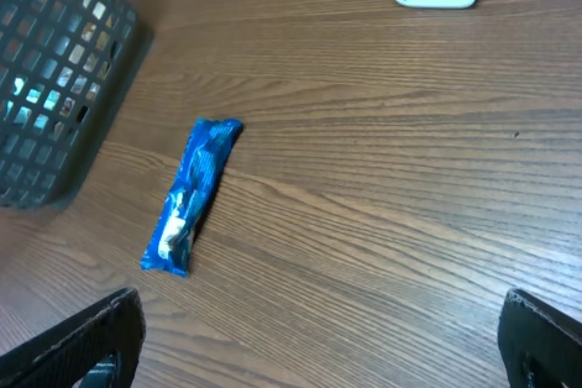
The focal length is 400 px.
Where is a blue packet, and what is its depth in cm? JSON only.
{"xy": [214, 134], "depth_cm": 47.5}
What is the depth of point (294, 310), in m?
0.371
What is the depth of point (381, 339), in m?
0.325
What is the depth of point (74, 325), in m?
0.072
